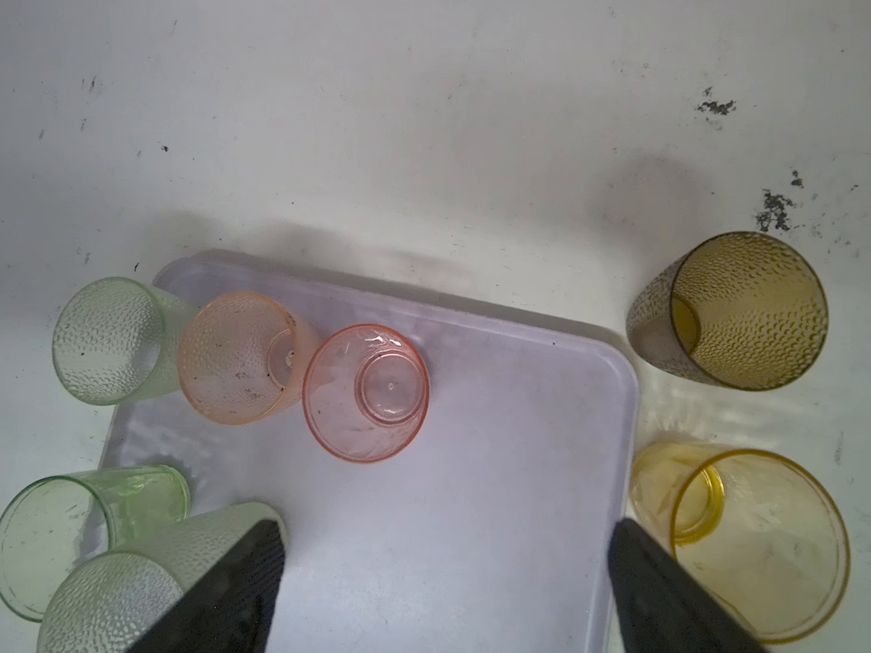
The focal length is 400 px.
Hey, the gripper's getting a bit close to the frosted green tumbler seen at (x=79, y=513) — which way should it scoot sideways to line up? left
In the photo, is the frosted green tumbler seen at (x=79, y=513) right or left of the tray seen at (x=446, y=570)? left
